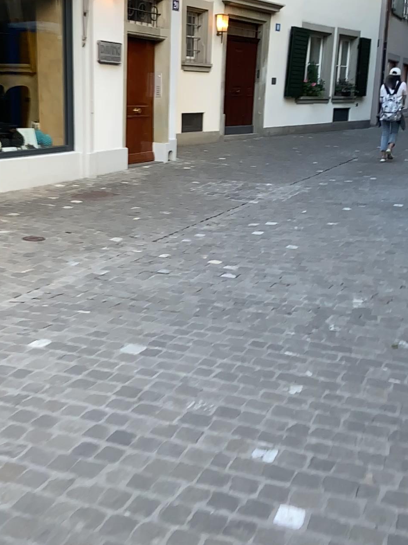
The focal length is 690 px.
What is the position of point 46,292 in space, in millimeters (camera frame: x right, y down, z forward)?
(-983, 129, 4315)

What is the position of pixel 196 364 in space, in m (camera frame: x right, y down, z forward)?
(-0.04, 0.43, 3.27)

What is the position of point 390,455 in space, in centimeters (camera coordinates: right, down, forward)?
(65, 64, 248)

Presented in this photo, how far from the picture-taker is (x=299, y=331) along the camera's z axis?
3703mm

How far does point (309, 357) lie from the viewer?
336cm

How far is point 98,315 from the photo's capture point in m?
3.93

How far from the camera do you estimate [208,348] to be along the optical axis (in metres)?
3.47

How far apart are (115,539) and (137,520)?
4.2 inches

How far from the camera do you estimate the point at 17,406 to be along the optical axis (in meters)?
2.84

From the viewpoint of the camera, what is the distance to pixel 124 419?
273 centimetres

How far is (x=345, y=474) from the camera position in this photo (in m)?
2.36

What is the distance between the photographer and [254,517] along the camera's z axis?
7.06 ft

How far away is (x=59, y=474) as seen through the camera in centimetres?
236
